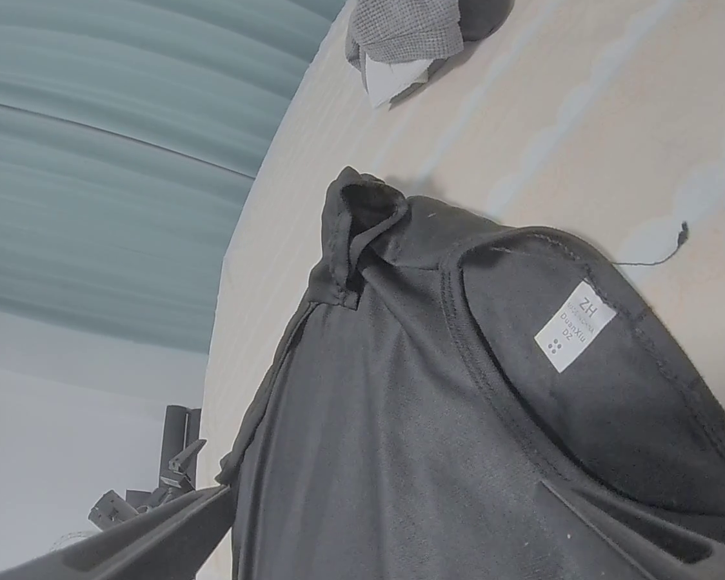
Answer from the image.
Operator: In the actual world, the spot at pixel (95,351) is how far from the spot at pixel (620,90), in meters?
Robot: around 2.849 meters
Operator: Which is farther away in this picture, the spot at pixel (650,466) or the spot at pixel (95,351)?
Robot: the spot at pixel (95,351)
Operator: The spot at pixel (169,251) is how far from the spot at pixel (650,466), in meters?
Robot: around 2.184 meters
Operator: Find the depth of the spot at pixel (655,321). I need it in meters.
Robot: around 0.086 meters
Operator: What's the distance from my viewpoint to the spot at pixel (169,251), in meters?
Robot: around 1.850 meters
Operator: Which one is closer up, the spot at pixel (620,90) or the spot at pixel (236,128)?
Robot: the spot at pixel (620,90)
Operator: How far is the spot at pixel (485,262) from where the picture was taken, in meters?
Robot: around 0.156 meters
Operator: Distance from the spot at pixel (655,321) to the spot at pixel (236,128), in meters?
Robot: around 1.663 meters
